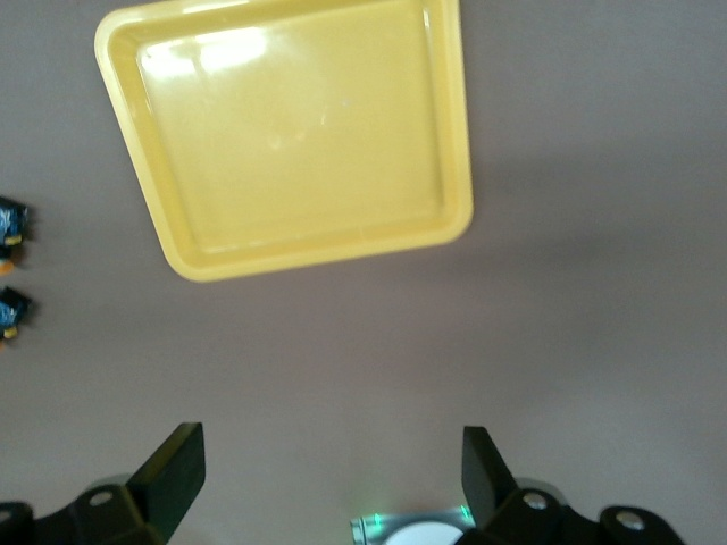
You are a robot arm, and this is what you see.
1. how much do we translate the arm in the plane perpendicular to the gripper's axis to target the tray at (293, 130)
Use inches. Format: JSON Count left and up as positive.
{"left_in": 2.4, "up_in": 6.9}
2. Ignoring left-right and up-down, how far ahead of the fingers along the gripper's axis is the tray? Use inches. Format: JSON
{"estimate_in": 12.3}
